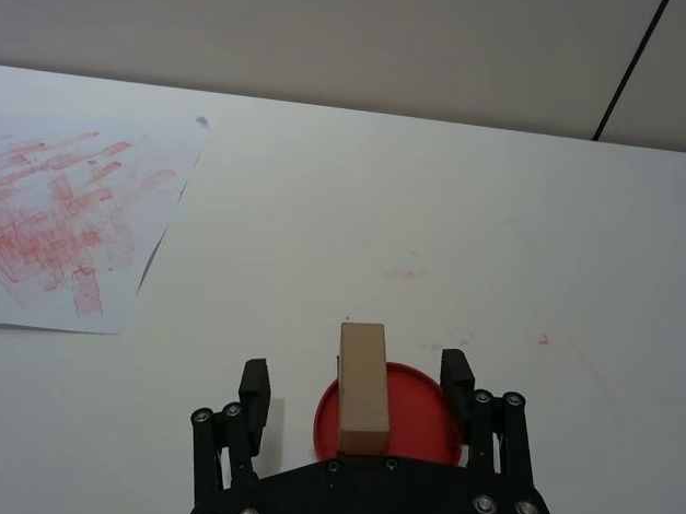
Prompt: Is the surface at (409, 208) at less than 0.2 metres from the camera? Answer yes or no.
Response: no

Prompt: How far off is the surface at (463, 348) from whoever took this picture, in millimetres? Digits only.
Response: 235

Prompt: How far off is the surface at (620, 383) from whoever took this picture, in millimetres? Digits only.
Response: 225

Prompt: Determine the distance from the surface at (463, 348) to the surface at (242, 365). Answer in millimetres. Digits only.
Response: 119

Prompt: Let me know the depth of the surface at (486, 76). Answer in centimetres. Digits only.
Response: 34.2

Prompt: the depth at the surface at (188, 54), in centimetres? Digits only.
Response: 38.6

